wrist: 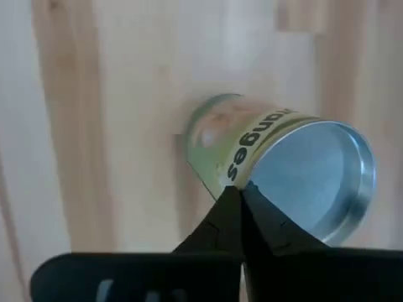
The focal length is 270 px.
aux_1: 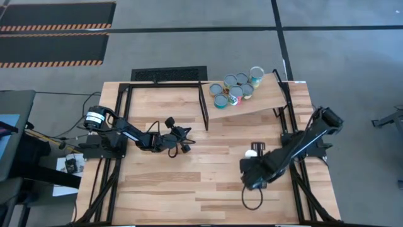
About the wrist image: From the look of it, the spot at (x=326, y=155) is 0.134 meters from the camera.
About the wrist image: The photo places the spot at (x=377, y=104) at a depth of 0.261 meters.
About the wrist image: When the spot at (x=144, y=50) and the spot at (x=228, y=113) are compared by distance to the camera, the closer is the spot at (x=228, y=113).
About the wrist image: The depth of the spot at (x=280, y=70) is 0.228 meters.
